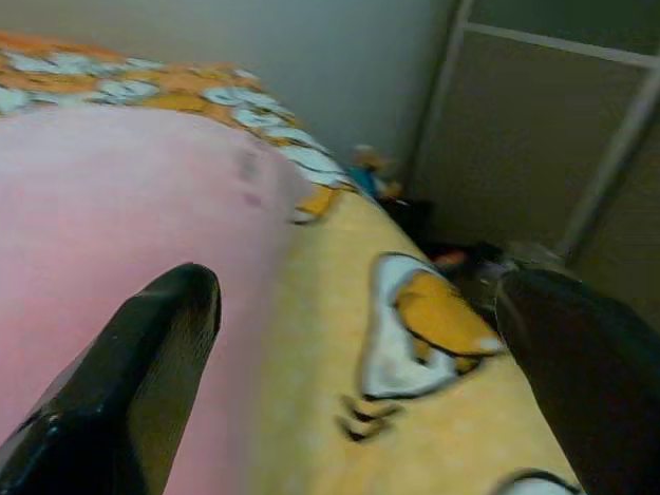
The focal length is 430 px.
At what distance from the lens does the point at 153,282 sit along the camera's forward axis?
88 millimetres

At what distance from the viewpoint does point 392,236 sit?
1.591 ft

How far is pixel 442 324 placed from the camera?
362mm

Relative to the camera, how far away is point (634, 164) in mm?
903

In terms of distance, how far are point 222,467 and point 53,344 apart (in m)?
0.071

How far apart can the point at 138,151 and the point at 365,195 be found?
387 millimetres

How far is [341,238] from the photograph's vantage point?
0.449 metres

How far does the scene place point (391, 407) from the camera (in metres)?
0.287

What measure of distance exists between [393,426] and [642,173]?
0.910 metres

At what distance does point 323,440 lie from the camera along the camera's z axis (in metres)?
0.261

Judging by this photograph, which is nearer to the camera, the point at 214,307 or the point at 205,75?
the point at 214,307

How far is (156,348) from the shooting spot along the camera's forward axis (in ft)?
0.217

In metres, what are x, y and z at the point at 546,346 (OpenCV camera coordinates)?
(0.043, 0.020, 0.084)

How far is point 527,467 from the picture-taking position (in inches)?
10.88

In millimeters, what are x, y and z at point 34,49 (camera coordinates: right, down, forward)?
(-675, -454, 965)

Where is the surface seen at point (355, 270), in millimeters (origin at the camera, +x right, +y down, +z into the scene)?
(24, 22, 404)

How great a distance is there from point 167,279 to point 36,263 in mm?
103

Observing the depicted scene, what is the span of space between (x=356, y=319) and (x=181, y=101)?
2.031 feet

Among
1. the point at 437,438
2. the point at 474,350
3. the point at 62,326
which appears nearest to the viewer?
the point at 62,326

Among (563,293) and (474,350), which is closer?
(563,293)

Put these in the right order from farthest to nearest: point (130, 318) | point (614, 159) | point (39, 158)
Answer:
point (614, 159), point (39, 158), point (130, 318)

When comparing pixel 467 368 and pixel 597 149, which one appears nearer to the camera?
pixel 467 368

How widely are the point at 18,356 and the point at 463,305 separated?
361 mm
